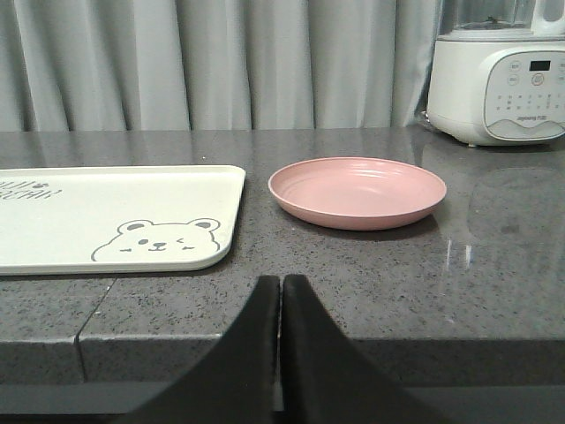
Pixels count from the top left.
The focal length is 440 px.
Please determine whether the spot at pixel [322, 120] is closer to the camera than the spot at pixel [127, 326].
Answer:
No.
Check whether the distance from the camera to the spot at pixel [301, 345] exceeds 18 cm.
Answer:
No.
From the camera, how far is the spot at pixel [339, 298]?
Answer:
34.0 cm.
distance camera the spot at pixel [175, 209]
Answer:
49.4 cm.
Guess how far the spot at pixel [357, 64] is from the lens.
Answer:
85.8 cm.
